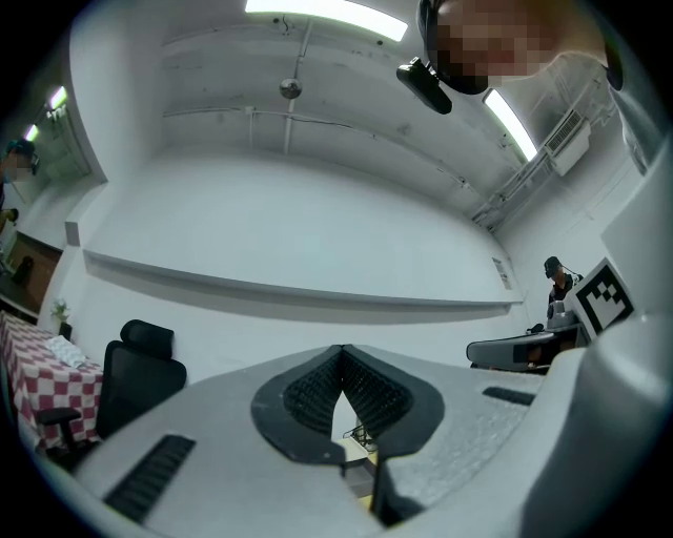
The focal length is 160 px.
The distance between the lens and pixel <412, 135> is 160.1 centimeters.
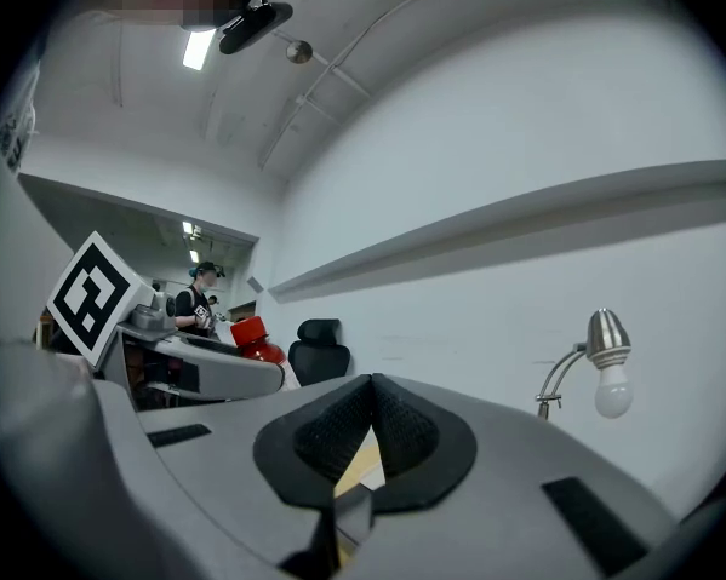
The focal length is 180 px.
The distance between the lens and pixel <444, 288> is 72.7 centimeters.
